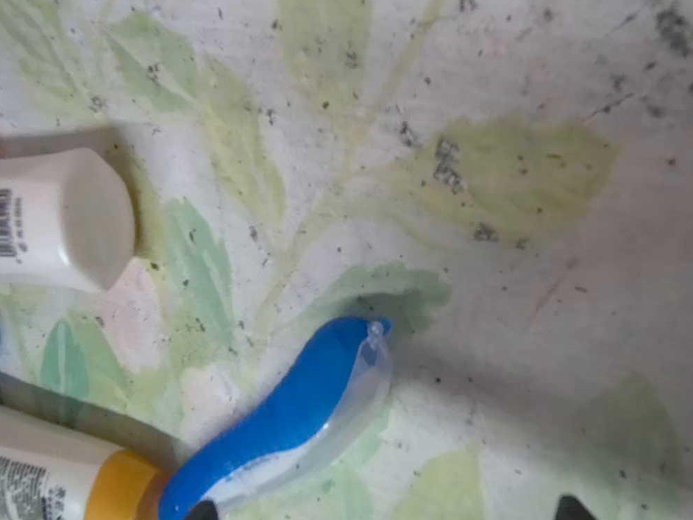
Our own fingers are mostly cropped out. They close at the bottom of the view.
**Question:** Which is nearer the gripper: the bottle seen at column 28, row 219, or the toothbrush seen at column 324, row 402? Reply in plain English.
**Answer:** The jaws are nearer to one of the bottle seen at column 28, row 219 and the toothbrush seen at column 324, row 402, namely the toothbrush.

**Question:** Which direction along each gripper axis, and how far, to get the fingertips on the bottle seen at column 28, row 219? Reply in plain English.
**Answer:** The fingertips will meet the bottle seen at column 28, row 219 after a gripper-frame move of 100 mm to the left, 37 mm up and 56 mm forward.

